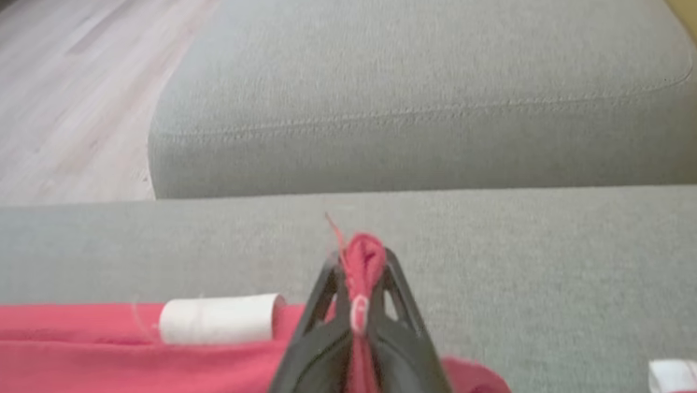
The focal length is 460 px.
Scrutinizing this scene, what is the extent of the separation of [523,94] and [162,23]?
1557 mm

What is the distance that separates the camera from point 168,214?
1.069ft

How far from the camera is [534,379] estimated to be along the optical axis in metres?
0.179

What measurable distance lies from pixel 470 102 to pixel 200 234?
0.246 m

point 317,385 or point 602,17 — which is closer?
point 317,385

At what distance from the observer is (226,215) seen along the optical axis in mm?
315

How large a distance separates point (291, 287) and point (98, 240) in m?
0.155

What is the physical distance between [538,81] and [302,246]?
0.836 feet

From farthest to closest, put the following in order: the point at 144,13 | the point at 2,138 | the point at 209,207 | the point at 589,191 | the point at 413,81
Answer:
the point at 144,13 > the point at 2,138 > the point at 413,81 > the point at 209,207 > the point at 589,191

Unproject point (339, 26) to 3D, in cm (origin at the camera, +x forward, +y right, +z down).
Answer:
(48.1, -0.9, -17.3)

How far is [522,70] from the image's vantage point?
39.4cm

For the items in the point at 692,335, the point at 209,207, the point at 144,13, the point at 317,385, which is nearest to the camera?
the point at 317,385

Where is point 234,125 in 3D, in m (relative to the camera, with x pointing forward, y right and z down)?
(0.443, -0.108, -0.066)

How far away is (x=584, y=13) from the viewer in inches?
16.86

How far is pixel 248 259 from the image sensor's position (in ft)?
0.864

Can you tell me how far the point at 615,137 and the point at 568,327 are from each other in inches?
9.81

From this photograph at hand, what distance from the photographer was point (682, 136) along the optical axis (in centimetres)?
38.3

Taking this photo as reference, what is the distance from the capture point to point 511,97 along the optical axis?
1.278 feet

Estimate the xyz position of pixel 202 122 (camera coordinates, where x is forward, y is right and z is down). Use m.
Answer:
(0.453, -0.142, -0.072)

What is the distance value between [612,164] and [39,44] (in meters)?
1.993

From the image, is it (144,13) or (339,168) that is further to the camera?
(144,13)

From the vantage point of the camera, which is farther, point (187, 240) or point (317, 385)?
point (187, 240)

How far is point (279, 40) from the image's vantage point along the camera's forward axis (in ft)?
1.603
